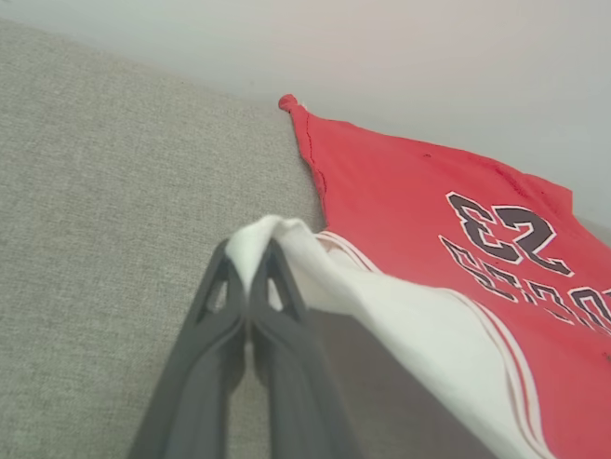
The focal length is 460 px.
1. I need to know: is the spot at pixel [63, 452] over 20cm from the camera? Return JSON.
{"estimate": false}
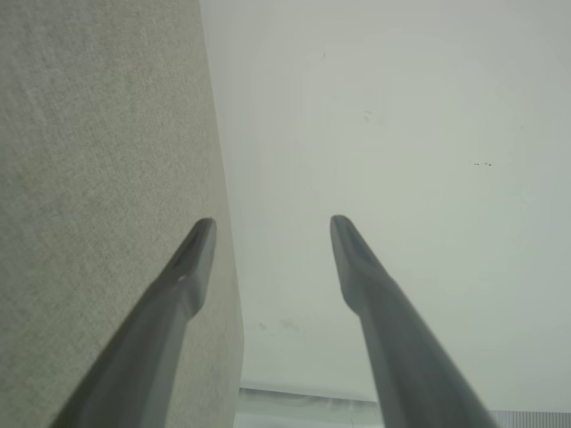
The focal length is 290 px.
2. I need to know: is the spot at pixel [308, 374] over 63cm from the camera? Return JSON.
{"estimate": true}
